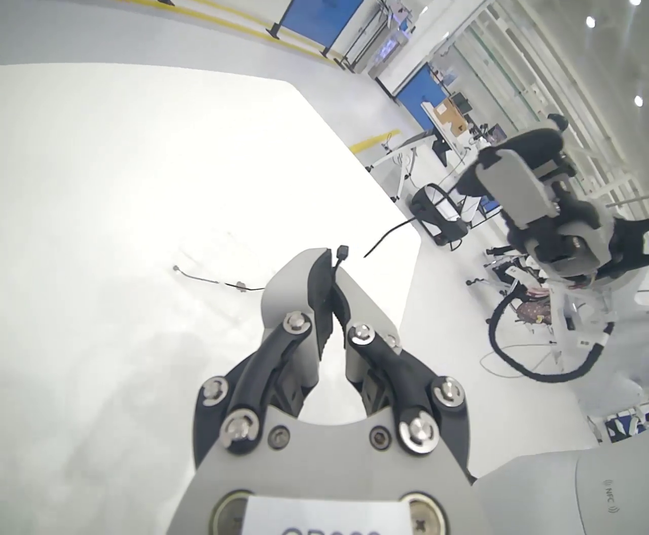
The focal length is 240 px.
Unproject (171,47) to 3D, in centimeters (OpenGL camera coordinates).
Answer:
(-103.1, 141.9, -144.8)

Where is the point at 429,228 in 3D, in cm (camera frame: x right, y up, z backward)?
(113.7, 44.8, -277.3)

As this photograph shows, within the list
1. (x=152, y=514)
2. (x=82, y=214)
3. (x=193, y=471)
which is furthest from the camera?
(x=82, y=214)

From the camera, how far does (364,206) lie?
1.951ft

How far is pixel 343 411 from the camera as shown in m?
0.288

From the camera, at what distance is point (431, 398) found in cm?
6.8

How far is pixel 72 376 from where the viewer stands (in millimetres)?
155

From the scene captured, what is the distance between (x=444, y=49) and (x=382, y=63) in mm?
1236

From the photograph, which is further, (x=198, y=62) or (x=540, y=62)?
(x=540, y=62)

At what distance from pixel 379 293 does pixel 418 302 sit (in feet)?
5.427

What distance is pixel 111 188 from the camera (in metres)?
0.231

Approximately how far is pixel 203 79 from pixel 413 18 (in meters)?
5.987

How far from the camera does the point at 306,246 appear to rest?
0.390m

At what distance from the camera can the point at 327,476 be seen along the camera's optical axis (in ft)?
0.178

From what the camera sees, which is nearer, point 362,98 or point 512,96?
point 362,98

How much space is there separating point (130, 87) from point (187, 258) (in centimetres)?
25.8

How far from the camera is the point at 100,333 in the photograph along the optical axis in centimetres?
17.7

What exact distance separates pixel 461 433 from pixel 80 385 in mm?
232

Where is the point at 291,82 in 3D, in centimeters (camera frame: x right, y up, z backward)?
(-40.4, 189.5, -241.2)

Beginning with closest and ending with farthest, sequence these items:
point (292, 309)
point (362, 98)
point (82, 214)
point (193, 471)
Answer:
point (292, 309)
point (193, 471)
point (82, 214)
point (362, 98)

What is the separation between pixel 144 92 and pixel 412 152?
338.7 centimetres

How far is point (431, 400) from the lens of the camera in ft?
0.222

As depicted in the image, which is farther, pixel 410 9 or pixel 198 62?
pixel 410 9
